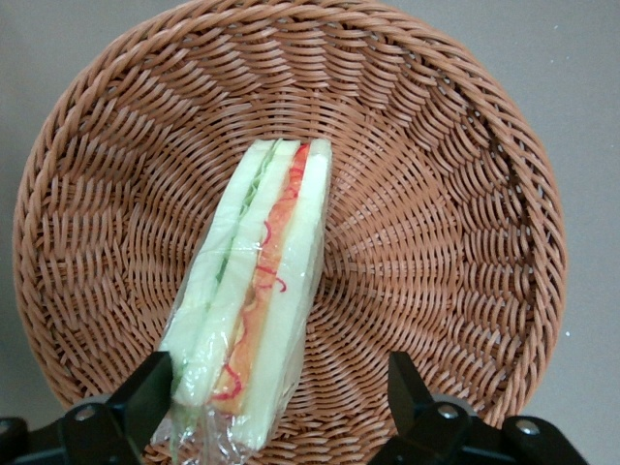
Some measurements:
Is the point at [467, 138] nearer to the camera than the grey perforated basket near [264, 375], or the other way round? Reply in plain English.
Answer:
There isn't a grey perforated basket in this view.
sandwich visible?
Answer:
yep
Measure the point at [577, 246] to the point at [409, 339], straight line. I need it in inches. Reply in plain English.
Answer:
4.9 inches
